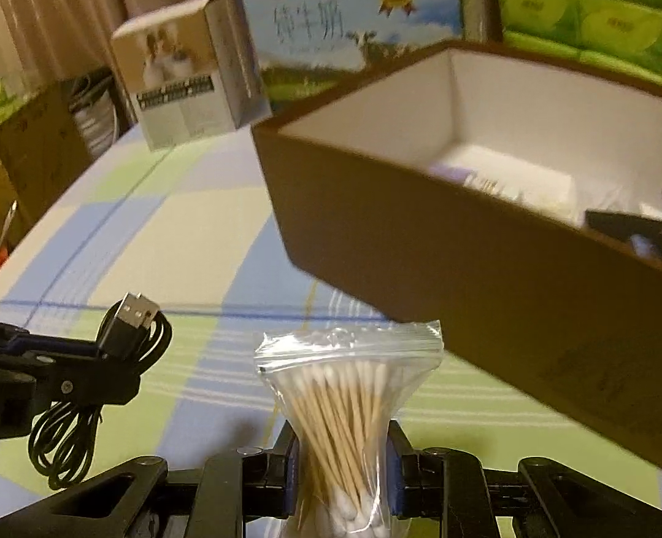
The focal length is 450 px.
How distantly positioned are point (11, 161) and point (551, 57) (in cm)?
120.7

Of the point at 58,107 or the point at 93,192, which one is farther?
the point at 58,107

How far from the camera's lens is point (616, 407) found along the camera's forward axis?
0.621 feet

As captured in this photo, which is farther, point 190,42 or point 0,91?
point 0,91

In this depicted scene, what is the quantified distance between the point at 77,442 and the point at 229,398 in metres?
0.124

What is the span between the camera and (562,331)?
194mm

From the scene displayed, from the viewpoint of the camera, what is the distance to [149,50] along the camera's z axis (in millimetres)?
514

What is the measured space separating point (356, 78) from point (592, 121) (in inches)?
8.18

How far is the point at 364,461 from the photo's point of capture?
119mm

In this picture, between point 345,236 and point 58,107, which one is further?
point 58,107

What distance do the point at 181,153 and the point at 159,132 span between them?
0.057m

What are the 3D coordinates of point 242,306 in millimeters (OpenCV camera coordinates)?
(-66, 27, 341)

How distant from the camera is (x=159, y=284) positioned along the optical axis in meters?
0.380

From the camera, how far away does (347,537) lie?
0.106 m

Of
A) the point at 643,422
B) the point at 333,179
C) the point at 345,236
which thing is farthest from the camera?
the point at 345,236

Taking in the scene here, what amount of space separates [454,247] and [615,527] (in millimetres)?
171

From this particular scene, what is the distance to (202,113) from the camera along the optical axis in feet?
1.905

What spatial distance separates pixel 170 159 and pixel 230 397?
401 mm

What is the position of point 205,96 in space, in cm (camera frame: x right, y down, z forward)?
(-16.5, -23.2, 56.5)

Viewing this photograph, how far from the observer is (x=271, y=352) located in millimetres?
147

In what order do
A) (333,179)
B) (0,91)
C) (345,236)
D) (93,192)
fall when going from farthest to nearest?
(0,91)
(93,192)
(345,236)
(333,179)

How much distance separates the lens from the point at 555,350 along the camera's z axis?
0.667ft

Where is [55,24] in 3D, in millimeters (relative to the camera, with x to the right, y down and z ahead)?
(-1092, -1014, 1414)
